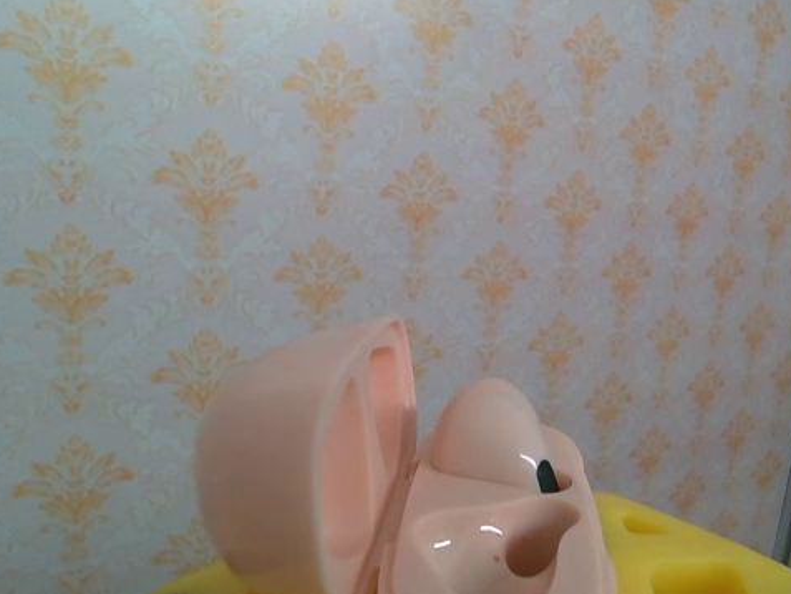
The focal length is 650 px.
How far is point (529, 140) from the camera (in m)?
0.509
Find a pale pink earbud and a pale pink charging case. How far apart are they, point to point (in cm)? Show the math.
Pale pink earbud: at (486, 437), depth ≈ 7.3 cm
Pale pink charging case: at (368, 515), depth ≈ 6.4 cm
Gap across the image ≈ 1.3 cm
Depth gap = 7.3 − 6.4 = 0.9 cm
Distance = √(gap across the image² + depth gap²) = √(1.3² + 0.9²) = 1.6 cm
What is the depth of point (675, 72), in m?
0.577
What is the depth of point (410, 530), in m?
0.062
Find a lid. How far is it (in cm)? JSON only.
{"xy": [305, 440], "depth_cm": 5.1}
